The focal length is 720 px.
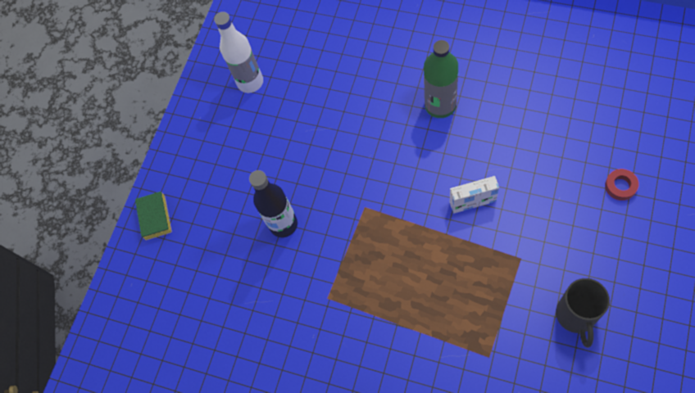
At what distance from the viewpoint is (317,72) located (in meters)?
1.599

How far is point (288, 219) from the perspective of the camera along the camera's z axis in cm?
139.8

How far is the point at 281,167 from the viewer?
4.986ft

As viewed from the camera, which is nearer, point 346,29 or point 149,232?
point 149,232

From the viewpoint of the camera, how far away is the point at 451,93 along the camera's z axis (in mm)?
1441

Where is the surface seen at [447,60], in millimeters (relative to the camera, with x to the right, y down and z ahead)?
(189, -256, 1358)

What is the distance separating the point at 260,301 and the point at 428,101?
0.527m

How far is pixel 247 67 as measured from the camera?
4.970 ft

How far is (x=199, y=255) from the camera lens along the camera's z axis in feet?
4.804

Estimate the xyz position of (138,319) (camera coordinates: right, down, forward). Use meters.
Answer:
(-0.412, 0.243, 1.427)

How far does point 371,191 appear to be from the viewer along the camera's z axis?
1.476 meters

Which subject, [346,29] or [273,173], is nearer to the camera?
[273,173]

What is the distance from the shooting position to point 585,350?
4.295 feet

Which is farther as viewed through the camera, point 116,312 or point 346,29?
point 346,29

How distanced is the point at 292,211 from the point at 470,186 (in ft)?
1.143

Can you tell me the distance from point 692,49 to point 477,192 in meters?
0.583

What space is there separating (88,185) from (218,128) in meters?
1.138

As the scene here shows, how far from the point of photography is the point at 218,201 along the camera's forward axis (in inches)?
59.31

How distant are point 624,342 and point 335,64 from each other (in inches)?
32.38

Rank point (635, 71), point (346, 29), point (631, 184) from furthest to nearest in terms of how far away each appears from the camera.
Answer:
1. point (346, 29)
2. point (635, 71)
3. point (631, 184)

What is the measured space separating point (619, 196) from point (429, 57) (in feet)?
1.486

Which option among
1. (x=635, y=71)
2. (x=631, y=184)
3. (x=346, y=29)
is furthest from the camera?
(x=346, y=29)

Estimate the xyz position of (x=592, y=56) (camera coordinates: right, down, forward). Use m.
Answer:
(0.521, -0.297, 1.537)
